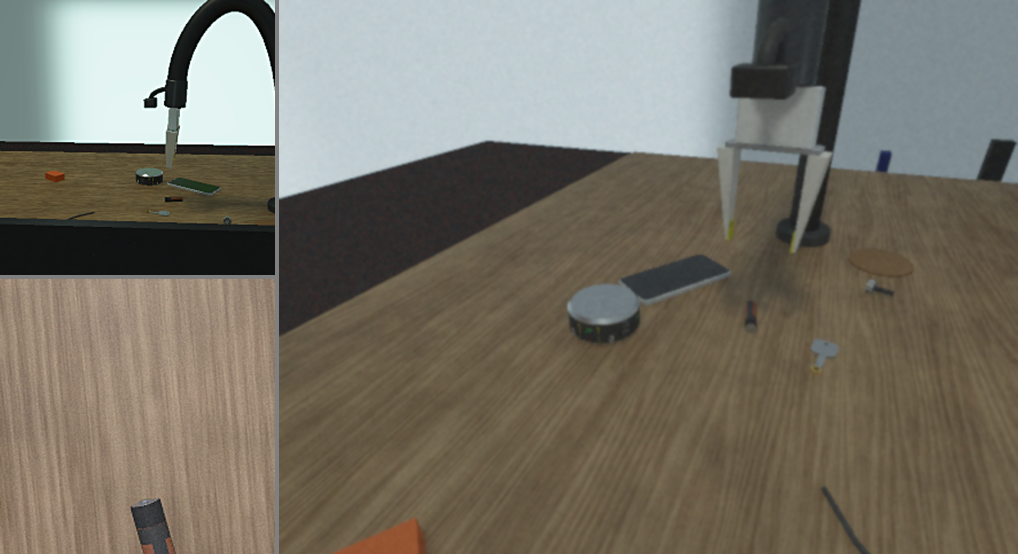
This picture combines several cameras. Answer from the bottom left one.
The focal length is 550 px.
range to the surface at [156, 376]:
25.8 cm
viewer distance to the surface at [31, 469]:
26.0 cm
range to the surface at [265, 306]:
25.6 cm
the surface at [126, 315] depth estimate:
25.8 cm
the surface at [77, 481] depth estimate:
26.0 cm
camera-to-surface at [126, 484] distance:
25.9 cm
